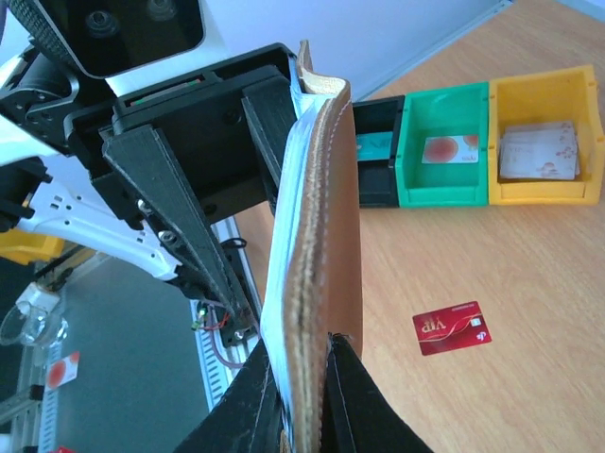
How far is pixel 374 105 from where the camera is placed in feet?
2.031

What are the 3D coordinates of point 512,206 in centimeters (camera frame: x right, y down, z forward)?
(29.6, -2.4, 51.3)

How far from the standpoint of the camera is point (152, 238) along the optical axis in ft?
1.646

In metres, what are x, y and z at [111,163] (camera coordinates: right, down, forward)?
(-0.066, -0.021, 0.130)

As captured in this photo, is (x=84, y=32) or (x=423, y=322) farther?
(x=423, y=322)

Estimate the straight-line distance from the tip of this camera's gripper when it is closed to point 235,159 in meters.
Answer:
0.101

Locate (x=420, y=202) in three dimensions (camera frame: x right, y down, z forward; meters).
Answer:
(0.175, -0.031, 0.541)

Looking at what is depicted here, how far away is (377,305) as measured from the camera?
53.2cm

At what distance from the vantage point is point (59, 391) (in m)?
0.729

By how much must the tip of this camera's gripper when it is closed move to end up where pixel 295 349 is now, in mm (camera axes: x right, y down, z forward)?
(-2, -8, -20)

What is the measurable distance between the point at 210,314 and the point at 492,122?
528mm

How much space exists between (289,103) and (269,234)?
1.798ft

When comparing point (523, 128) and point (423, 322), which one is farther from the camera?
point (523, 128)

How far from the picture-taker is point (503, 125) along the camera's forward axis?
559mm

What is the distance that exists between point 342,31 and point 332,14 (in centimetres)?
4.2

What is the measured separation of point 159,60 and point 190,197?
5.4 cm

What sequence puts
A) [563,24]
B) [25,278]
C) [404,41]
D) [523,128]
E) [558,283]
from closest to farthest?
[558,283]
[523,128]
[563,24]
[404,41]
[25,278]

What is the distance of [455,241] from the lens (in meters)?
0.526

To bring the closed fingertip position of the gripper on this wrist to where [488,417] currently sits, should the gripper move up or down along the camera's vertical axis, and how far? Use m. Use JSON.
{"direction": "down", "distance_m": 0.185}

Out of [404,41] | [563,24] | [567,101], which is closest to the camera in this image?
[567,101]

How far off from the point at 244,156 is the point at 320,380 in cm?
11.7

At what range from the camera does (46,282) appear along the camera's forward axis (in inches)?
36.41

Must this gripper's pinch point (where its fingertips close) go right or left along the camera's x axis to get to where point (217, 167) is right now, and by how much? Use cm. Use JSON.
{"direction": "left", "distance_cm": 3.8}

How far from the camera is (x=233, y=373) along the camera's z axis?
579 millimetres

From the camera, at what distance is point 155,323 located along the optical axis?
0.703 metres

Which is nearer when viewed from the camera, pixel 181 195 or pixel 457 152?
pixel 181 195

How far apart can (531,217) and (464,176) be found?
0.112 metres
